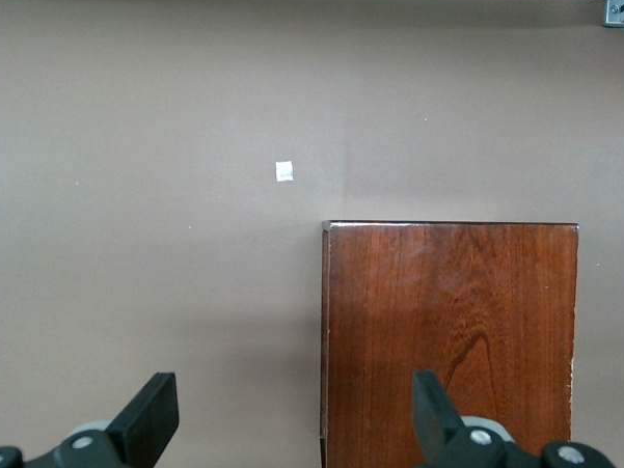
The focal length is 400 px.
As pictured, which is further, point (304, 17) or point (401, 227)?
point (304, 17)

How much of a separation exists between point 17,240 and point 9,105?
0.666ft

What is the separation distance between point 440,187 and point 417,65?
18.6 cm

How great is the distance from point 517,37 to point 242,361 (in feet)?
2.125

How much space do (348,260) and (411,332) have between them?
0.097 meters

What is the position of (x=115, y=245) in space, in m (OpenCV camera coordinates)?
(-0.299, 0.018, 0.607)

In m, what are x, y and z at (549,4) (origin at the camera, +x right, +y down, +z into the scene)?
(0.359, -0.346, 0.612)

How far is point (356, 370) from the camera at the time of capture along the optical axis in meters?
0.406

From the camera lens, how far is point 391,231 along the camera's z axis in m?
0.404

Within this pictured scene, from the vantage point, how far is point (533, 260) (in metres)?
0.409

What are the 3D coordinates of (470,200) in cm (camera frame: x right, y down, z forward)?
(24.3, -5.1, 61.7)

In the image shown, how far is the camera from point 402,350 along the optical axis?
0.406m

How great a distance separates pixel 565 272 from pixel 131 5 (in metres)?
0.678

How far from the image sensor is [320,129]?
1.999 feet

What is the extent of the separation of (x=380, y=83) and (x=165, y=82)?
0.323m

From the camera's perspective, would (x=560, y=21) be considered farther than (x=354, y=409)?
Yes

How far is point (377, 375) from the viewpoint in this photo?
0.406 m

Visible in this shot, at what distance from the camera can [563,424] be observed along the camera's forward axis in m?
0.414

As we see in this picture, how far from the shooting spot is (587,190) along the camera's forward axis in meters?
0.620

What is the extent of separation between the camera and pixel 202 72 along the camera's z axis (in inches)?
23.73
